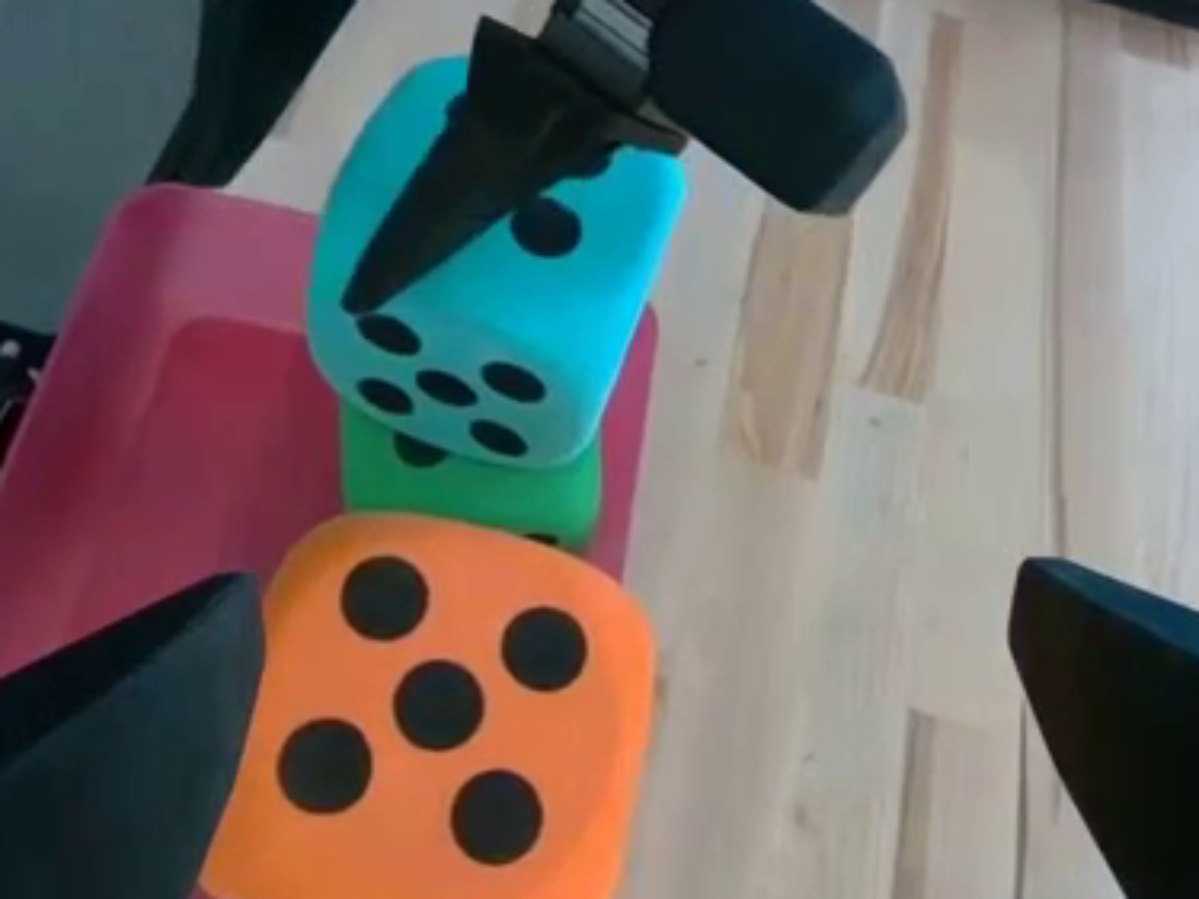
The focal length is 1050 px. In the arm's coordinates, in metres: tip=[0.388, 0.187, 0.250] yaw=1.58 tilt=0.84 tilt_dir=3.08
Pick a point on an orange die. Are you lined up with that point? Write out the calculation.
Orange die: pixel (436, 785)
Going straight down, the gripper lands at: (577, 783)
Error right in the image ≈ -0.026 m
Error up in the image ≈ -0.001 m
Image right, in the arm's axes = (cos(yaw), sin(yaw)) = (cos(1.58), sin(1.58)) = (-0.009, 1.000)
Image up, in the arm's axes = (-sin(yaw), cos(yaw)) = (-1.000, -0.009)
Move = error right × image right + error up × image up = -0.026 × (-0.009, 1.000) + (-0.001) × (-1.000, -0.009) = (0.001, -0.026) m
Goal = tip + move = (0.388, 0.187) + (0.001, -0.026) = (0.389, 0.161) m
Distance to move = √(0.001² + (-0.026)²) = 0.026 m
Lined up (within 0.02 m)? 0.026 ≥ 0.02, so no
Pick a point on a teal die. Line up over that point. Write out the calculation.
Teal die: pixel (481, 363)
Going straight down, the gripper lands at: (577, 783)
Error right in the image ≈ -0.022 m
Error up in the image ≈ 0.100 m
Image right, in the arm's axes = (cos(yaw), sin(yaw)) = (cos(1.58), sin(1.58)) = (-0.009, 1.000)
Image up, in the arm's axes = (-sin(yaw), cos(yaw)) = (-1.000, -0.009)
Move = error right × image right + error up × image up = -0.022 × (-0.009, 1.000) + 0.100 × (-1.000, -0.009) = (-0.100, -0.023) m
Goal = tip + move = (0.388, 0.187) + (-0.100, -0.023) = (0.288, 0.164) m
Distance to move = √((-0.100)² + (-0.023)²) = 0.103 m
Lined up to begin with (within 0.02 m)? 0.103 ≥ 0.02, so no
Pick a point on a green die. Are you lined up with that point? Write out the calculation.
Green die: pixel (401, 475)
Going straight down, the gripper lands at: (577, 783)
Error right in the image ≈ -0.044 m
Error up in the image ≈ 0.097 m
Image right, in the arm's axes = (cos(yaw), sin(yaw)) = (cos(1.58), sin(1.58)) = (-0.009, 1.000)
Image up, in the arm's axes = (-sin(yaw), cos(yaw)) = (-1.000, -0.009)
Move = error right × image right + error up × image up = -0.044 × (-0.009, 1.000) + 0.097 × (-1.000, -0.009) = (-0.097, -0.045) m
Goal = tip + move = (0.388, 0.187) + (-0.097, -0.045) = (0.291, 0.142) m
Distance to move = √((-0.097)² + (-0.045)²) = 0.107 m
Lined up (within 0.02 m)? 0.107 ≥ 0.02, so no
